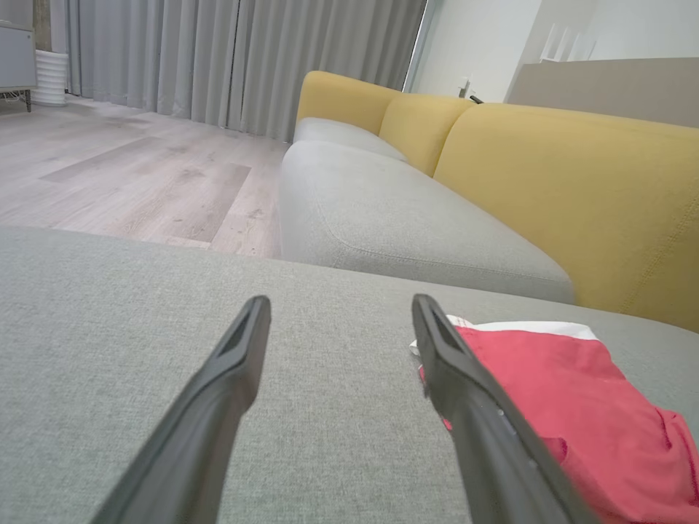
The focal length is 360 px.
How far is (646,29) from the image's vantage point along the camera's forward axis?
4.375ft

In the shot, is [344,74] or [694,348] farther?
[344,74]

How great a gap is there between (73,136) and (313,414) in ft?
8.03

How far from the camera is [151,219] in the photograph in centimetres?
125.0

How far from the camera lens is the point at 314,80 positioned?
2715mm

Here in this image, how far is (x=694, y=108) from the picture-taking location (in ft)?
2.98

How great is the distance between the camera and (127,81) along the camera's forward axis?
3.14 meters

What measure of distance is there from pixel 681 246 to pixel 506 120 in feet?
2.42

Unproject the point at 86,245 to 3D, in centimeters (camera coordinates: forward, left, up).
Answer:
(33.6, 25.8, 1.6)

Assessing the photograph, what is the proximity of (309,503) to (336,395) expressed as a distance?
69 mm

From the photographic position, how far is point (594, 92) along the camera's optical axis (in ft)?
4.12

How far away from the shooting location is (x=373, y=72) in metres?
3.43

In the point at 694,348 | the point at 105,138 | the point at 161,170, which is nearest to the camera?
the point at 694,348

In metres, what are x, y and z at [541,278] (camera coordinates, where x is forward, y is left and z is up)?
(0.705, -0.377, -0.033)

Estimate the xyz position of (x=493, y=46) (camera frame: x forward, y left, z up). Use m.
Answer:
(1.985, -0.786, 1.183)

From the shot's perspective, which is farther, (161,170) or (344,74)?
(344,74)

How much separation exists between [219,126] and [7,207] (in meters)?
2.60

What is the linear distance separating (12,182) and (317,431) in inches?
65.05

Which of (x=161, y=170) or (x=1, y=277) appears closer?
(x=1, y=277)

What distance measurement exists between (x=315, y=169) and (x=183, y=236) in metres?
0.54

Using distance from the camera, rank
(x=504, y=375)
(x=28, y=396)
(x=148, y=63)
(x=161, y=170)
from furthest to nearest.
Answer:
(x=148, y=63) > (x=161, y=170) > (x=504, y=375) > (x=28, y=396)

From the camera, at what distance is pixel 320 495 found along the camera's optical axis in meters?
0.16

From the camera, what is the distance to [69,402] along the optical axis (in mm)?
174
